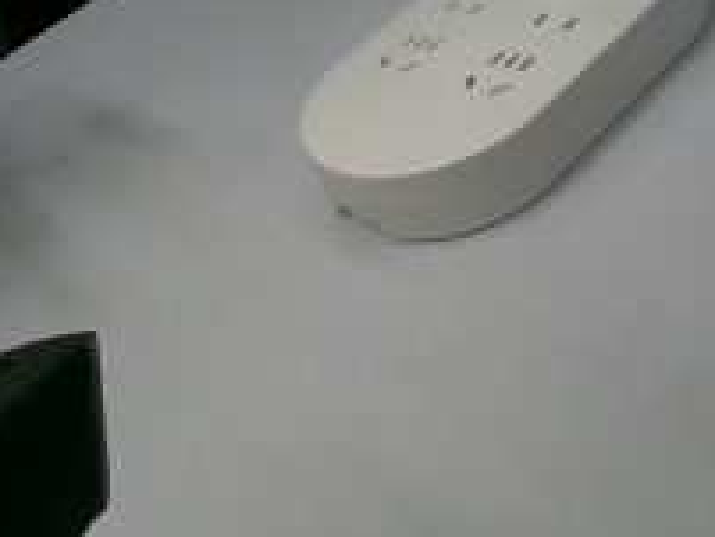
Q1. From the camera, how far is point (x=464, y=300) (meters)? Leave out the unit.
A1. 0.237

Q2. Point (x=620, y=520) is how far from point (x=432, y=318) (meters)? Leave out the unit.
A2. 0.086

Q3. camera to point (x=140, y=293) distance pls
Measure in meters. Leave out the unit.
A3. 0.304

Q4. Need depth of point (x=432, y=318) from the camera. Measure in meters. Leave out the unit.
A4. 0.237

